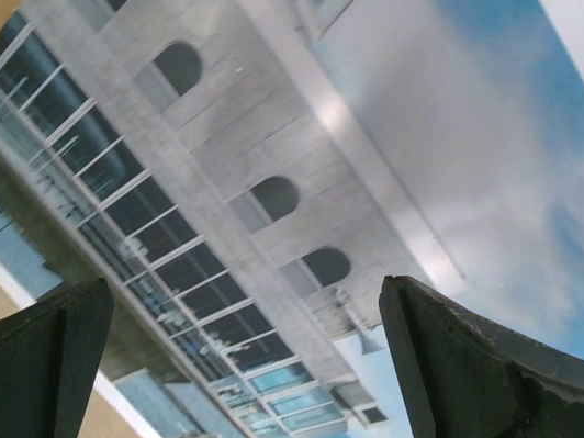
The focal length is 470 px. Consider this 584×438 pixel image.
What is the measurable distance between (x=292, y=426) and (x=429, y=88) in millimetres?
181

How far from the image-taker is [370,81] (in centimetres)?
15.2

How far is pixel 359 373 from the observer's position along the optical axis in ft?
0.701

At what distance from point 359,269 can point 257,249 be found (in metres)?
0.043

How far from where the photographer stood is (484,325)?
0.102 meters

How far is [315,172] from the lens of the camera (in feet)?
0.567

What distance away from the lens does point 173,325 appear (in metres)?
0.235

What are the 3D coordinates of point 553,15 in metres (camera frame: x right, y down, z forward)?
(0.072, -0.056, 0.130)

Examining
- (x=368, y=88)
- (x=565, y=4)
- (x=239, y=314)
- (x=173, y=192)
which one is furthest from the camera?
(x=239, y=314)

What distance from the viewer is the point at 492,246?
0.167 metres

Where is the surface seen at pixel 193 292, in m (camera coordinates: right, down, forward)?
(-0.046, 0.034, 0.220)

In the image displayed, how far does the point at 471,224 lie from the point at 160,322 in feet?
0.507

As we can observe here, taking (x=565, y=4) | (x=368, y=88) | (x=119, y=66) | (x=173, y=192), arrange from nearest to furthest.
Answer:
1. (x=565, y=4)
2. (x=368, y=88)
3. (x=119, y=66)
4. (x=173, y=192)

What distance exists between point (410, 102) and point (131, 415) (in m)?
0.248

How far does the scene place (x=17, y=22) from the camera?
0.584ft

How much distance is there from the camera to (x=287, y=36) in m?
0.152

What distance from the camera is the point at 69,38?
0.175 metres

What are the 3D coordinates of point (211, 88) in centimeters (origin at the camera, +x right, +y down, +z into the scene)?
(-2.9, -4.7, 16.8)

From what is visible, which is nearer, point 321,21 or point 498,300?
point 321,21

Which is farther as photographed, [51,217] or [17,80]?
[51,217]

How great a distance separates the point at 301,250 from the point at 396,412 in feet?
0.300

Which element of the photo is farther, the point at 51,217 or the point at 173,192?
the point at 51,217

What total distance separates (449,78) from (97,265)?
181 millimetres
